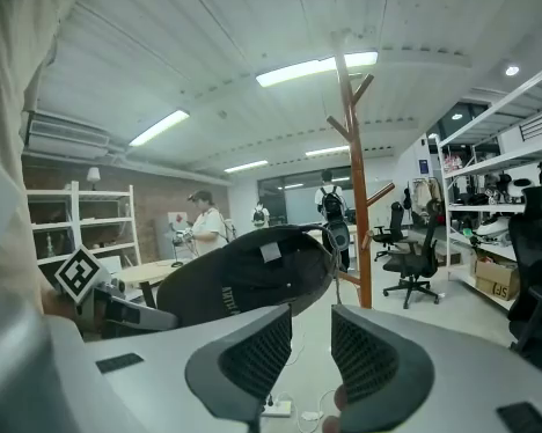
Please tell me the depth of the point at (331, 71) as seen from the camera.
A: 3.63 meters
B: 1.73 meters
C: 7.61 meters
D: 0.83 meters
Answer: B: 1.73 meters
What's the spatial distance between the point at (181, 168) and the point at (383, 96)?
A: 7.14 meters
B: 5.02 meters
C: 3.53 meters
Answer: B: 5.02 meters
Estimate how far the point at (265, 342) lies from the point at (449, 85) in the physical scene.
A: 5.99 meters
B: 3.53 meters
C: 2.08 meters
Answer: B: 3.53 meters
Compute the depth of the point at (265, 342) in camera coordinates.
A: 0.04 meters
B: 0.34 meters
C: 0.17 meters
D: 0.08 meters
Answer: D: 0.08 meters
